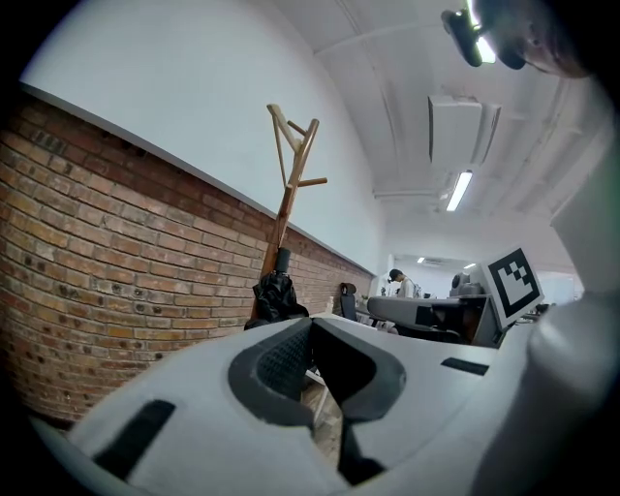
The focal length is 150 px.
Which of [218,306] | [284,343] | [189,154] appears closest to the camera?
[284,343]

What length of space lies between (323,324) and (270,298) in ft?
0.724

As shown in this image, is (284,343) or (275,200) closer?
(284,343)

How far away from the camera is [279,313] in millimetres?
289

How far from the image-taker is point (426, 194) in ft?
6.966

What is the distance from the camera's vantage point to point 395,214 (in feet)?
11.719

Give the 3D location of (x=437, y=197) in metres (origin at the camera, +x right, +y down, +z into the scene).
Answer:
(2.236, -0.888, 2.043)

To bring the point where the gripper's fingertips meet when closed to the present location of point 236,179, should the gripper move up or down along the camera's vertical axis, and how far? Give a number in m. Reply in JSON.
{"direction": "up", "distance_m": 0.338}

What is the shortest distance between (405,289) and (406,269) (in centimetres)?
266.6

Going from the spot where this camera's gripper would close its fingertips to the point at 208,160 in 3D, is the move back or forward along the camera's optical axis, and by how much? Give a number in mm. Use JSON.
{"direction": "forward", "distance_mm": 325}

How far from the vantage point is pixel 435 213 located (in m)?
2.781

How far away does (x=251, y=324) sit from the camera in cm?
28.5

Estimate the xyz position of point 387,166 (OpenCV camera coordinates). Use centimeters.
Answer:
(134.6, -142.5, 220.3)

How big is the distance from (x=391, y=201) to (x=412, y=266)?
2.433 m

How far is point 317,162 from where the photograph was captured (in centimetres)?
100.5

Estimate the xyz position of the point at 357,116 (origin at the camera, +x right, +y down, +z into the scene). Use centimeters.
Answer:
(60.9, -170.9, 148.5)

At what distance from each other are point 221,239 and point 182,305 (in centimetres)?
35.9

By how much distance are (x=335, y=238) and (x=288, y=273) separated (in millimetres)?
572

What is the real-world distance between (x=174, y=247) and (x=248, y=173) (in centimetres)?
45.0

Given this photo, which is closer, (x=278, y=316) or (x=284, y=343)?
(x=284, y=343)

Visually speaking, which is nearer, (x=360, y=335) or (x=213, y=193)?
(x=360, y=335)

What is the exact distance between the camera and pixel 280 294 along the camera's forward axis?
0.294 m

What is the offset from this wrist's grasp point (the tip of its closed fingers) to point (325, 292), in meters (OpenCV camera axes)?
(0.158, 0.461, 1.504)

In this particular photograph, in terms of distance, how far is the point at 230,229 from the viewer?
2.238 feet

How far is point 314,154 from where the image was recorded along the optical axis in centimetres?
96.5

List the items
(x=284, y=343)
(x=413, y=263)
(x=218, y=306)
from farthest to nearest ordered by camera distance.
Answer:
(x=413, y=263) > (x=218, y=306) > (x=284, y=343)

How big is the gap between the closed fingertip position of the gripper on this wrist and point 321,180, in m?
0.405
